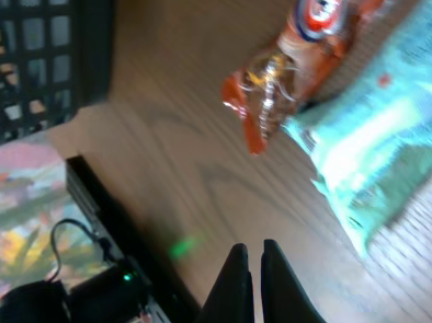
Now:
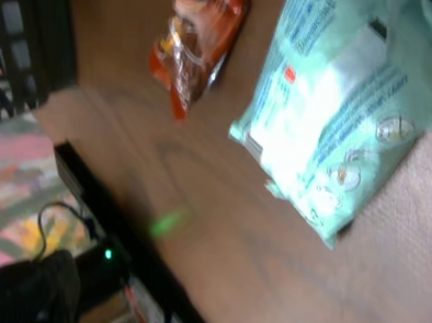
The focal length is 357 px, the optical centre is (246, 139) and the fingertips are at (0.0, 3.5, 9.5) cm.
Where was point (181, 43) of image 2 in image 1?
[277, 79]
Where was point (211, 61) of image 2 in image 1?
[302, 99]
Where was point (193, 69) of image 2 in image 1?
[283, 104]
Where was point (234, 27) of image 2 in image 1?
[332, 69]
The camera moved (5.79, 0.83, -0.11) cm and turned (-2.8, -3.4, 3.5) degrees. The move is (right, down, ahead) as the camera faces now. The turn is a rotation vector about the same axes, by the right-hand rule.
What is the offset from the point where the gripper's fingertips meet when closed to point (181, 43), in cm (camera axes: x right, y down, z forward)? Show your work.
In image 1: (277, 79)
Lens distortion: small
With the camera's turn undone = (277, 79) rotated by (2.8, 3.4, -3.5) degrees = (295, 58)
Parallax in x = 295 - 181 = 114 px
Pixels from centre = 295 - 246 = 49 px
Depth = (focal length * move right - pixels from centre * move ahead) / parallax = (357 * 5.79 - 49 * (-0.11)) / 114 = (2067.03 - (-5.39)) / 114 = 2072.42 / 114 = 18.2 cm
Right of the camera = (x - centre x) * depth / focal length = (181 - 246) * 18.2 / 357 = -3.3 cm
Down from the camera = (y - centre y) * depth / focal length = (43 - 139) * 18.2 / 357 = -4.9 cm
From the fingertips = (right, down, depth) - fingertips = (-3.3, -4.9, 18.2) - (0.0, 3.5, 9.5) = (-3.3, -8.4, 8.7) cm
Between the fingers? no
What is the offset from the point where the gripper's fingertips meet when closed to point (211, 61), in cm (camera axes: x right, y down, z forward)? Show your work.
In image 1: (302, 99)
Lens distortion: small
With the camera's turn undone = (302, 99) rotated by (2.8, 3.4, -3.5) degrees = (321, 77)
Parallax in x = 321 - 211 = 110 px
Pixels from centre = 321 - 246 = 75 px
Depth = (focal length * move right - pixels from centre * move ahead) / parallax = (357 * 5.79 - 75 * (-0.11)) / 110 = (2067.03 - (-8.25)) / 110 = 2075.28 / 110 = 18.9 cm
Right of the camera = (x - centre x) * depth / focal length = (211 - 246) * 18.9 / 357 = -1.9 cm
Down from the camera = (y - centre y) * depth / focal length = (61 - 139) * 18.9 / 357 = -4.1 cm
From the fingertips = (right, down, depth) - fingertips = (-1.9, -4.1, 18.9) - (0.0, 3.5, 9.5) = (-1.9, -7.6, 9.4) cm
Between the fingers? no
